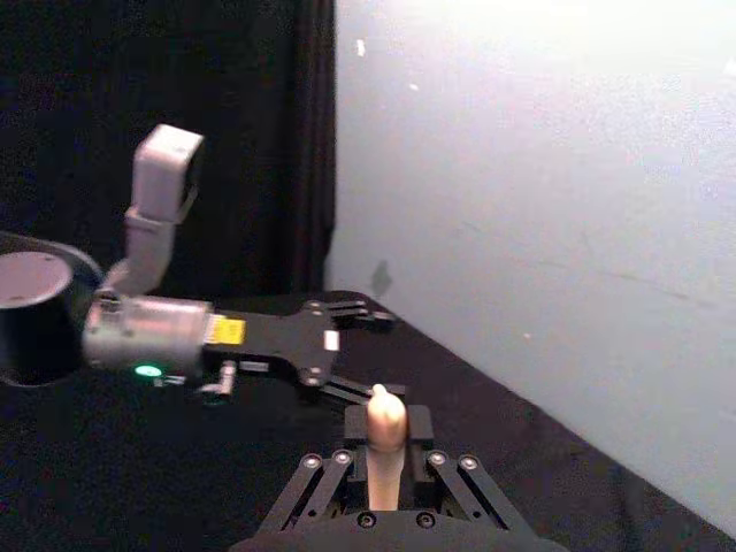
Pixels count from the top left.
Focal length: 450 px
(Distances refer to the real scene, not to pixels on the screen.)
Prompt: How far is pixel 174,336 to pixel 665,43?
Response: 464 millimetres.

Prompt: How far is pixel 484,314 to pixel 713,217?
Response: 288 millimetres.

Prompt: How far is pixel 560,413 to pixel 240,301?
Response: 544 millimetres.

